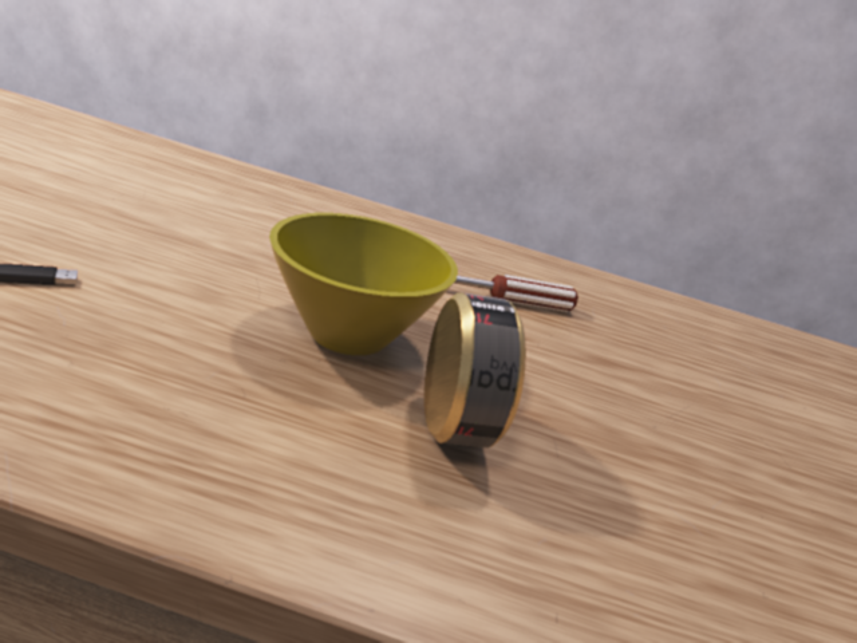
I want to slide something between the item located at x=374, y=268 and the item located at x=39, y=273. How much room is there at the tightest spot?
13.0 cm.
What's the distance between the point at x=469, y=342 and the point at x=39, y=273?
28.4 cm.
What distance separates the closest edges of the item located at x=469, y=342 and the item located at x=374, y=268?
1.2 cm.
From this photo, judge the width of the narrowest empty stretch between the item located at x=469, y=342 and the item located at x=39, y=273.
23.4 cm.
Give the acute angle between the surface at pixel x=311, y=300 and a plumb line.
28°.
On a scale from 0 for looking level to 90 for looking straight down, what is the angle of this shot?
27°.
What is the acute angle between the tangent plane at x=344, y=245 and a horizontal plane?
63°.
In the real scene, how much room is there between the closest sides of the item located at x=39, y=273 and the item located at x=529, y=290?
25.5 cm.
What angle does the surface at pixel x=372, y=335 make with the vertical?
30°.
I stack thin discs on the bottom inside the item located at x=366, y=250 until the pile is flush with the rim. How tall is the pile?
6.1 cm.
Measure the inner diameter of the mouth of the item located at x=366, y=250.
11.5 cm.
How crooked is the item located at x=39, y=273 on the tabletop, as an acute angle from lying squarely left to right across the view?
19°.
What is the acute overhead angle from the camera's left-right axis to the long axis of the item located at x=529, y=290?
7°.
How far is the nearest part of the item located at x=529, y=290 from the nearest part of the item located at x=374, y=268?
6.9 cm.
